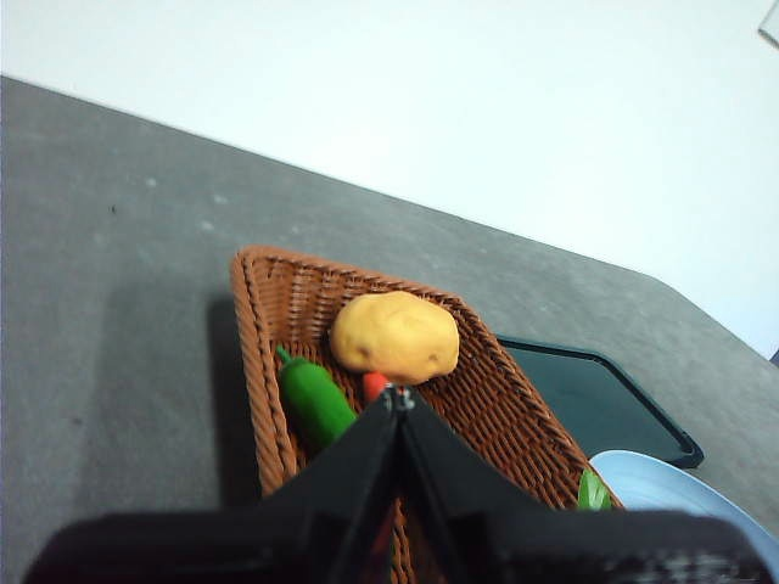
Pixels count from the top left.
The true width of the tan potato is 0.059 m.
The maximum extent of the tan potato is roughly 0.088 m.
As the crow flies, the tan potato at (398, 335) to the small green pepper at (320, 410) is 0.083 m.
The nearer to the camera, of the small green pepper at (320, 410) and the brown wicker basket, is the small green pepper.
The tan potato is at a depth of 0.357 m.
